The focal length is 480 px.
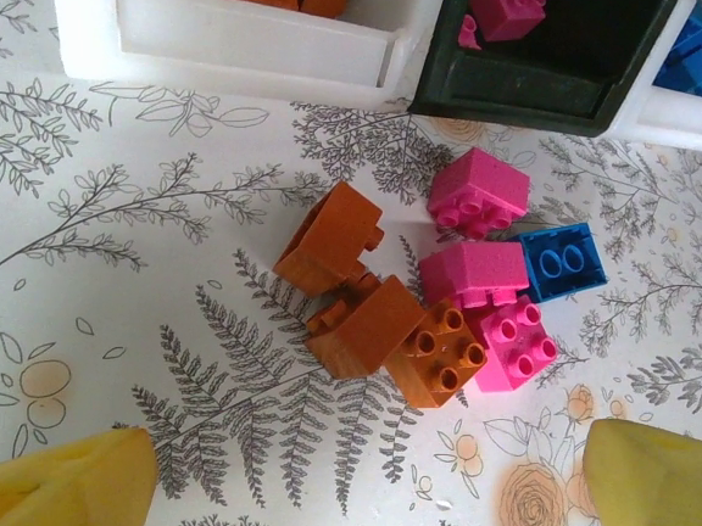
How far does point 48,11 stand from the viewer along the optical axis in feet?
0.562

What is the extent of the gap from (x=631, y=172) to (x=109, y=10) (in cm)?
29.5

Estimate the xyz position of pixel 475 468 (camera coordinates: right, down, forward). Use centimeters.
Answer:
(5.2, 8.6, 19.4)

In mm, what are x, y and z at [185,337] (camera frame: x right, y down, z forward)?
(-56, 26, 161)

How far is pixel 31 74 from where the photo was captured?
6.42 inches

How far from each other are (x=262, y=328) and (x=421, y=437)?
77 millimetres

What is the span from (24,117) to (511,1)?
9.03 inches

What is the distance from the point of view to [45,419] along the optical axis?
139 mm

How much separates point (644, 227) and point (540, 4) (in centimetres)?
14.5

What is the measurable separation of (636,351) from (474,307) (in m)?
0.125

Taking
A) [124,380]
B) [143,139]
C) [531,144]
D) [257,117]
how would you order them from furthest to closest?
[531,144] > [257,117] > [143,139] > [124,380]

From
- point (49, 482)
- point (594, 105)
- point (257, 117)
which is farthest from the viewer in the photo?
point (594, 105)

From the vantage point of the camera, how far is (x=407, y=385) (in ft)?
0.598

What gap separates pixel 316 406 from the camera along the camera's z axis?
0.174 meters

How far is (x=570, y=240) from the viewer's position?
8.96 inches

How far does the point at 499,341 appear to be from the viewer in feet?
0.629

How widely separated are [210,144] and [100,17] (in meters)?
0.056

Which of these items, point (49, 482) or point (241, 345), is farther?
point (241, 345)

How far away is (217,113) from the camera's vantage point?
0.618 feet

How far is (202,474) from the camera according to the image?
0.152 metres

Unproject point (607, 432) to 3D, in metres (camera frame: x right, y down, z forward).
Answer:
(0.046, 0.030, 0.083)

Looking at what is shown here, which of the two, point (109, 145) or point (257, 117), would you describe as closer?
point (109, 145)

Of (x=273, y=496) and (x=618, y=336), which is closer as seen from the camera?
(x=273, y=496)
